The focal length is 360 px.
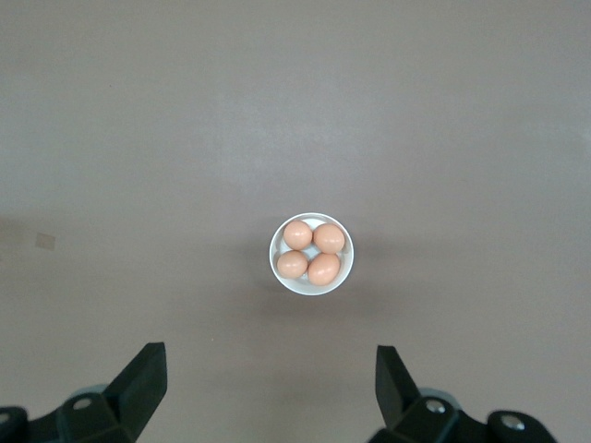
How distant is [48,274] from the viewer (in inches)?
22.04

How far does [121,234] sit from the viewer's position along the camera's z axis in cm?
55.2

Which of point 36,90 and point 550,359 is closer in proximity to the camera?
point 36,90

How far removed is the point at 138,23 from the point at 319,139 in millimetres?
313

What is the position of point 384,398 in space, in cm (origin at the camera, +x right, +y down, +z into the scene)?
(3.2, 6.6, 13.3)

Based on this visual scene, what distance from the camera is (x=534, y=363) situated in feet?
1.866

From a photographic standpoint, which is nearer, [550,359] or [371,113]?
[371,113]

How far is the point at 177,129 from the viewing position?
0.534 meters

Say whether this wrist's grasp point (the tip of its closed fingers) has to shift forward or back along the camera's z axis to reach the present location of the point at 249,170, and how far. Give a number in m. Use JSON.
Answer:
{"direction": "forward", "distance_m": 0.375}

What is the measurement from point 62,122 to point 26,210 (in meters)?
0.150

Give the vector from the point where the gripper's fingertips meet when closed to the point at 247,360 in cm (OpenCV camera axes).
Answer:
(-7.1, 16.1, 40.9)

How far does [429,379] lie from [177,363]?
1.339ft

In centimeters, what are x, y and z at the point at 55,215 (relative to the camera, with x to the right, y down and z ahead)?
(-37.6, -1.2, 55.0)

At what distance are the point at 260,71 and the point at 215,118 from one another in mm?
96

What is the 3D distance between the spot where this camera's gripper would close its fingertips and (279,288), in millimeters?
398

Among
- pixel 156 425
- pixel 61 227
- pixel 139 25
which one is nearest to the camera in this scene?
pixel 139 25

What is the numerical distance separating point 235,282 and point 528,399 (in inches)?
20.10

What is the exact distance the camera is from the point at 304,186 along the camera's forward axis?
1.775 ft

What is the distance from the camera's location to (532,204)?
541 mm

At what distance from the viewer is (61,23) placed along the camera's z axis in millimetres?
519

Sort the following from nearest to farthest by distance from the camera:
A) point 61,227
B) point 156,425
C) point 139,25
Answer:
point 139,25 < point 61,227 < point 156,425

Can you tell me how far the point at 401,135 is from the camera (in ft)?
1.743

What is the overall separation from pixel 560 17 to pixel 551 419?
2.043 ft

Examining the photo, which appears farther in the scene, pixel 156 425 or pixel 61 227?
pixel 156 425

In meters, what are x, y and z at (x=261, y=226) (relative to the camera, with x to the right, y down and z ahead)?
(-0.055, 0.006, 0.548)

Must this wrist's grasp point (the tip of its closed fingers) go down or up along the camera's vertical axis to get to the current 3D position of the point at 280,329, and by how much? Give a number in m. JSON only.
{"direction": "down", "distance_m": 0.110}

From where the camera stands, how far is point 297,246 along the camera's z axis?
0.503 m
